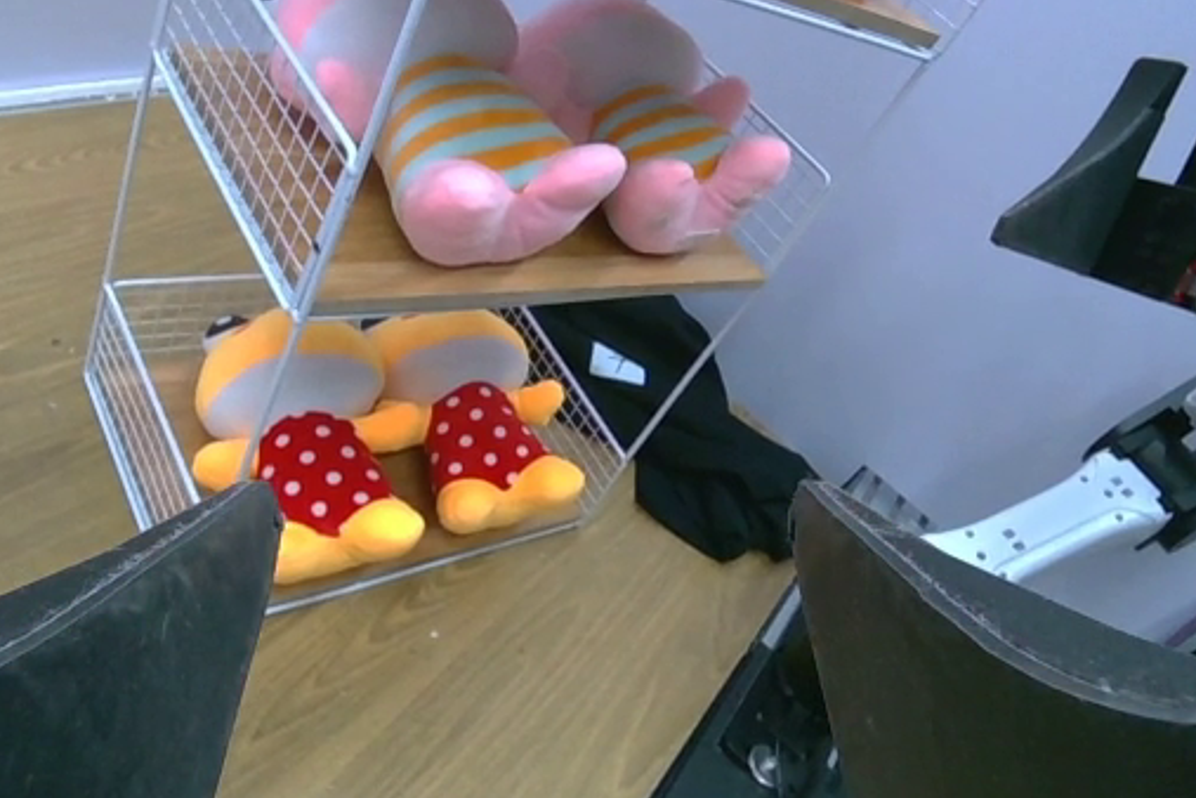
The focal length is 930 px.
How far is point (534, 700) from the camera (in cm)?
57.8
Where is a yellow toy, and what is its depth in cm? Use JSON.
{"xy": [350, 520], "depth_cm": 52.1}
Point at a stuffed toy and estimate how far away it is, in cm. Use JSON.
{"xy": [605, 62], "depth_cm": 48.7}
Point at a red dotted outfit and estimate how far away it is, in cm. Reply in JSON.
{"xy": [322, 475], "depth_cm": 53.0}
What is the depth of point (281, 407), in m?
0.55
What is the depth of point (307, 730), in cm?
49.8
